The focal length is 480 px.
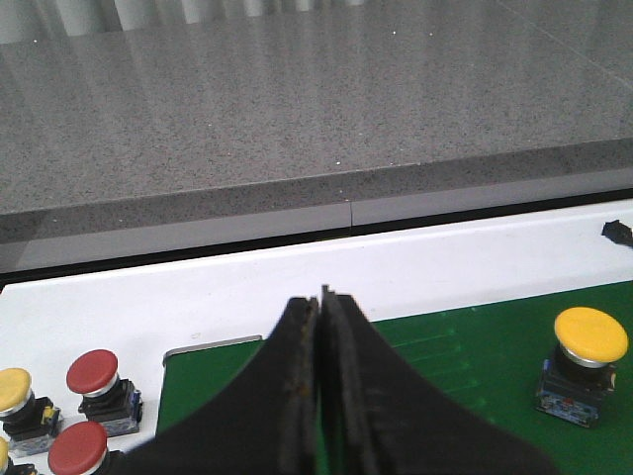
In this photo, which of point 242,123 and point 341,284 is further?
point 242,123

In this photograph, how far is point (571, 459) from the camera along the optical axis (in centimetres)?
29.7

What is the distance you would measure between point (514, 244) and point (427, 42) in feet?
1.356

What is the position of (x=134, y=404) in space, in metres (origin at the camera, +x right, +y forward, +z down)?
(-0.152, 0.405, 0.156)

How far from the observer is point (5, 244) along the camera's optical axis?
0.539 metres

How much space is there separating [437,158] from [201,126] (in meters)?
0.306

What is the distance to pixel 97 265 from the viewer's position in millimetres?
577

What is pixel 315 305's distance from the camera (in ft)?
0.379

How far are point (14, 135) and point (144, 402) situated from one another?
0.438 meters

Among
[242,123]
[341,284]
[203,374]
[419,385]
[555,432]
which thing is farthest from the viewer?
[242,123]

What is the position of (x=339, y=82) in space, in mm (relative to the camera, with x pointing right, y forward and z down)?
(33, 710, -194)

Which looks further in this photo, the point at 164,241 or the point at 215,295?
the point at 164,241

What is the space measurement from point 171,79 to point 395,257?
0.467 m

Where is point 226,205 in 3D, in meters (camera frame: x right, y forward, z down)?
(-0.099, 0.532, -0.011)

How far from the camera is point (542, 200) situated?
0.592 m

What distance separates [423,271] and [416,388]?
1.519ft

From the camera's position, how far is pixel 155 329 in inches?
19.43

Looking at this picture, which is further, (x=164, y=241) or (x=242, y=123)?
(x=242, y=123)

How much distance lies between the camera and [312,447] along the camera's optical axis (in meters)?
0.080

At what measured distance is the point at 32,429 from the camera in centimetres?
38.1

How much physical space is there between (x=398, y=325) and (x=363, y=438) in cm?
33.2

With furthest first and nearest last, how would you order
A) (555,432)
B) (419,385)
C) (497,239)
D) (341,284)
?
(497,239)
(341,284)
(555,432)
(419,385)

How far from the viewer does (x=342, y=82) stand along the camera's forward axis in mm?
709
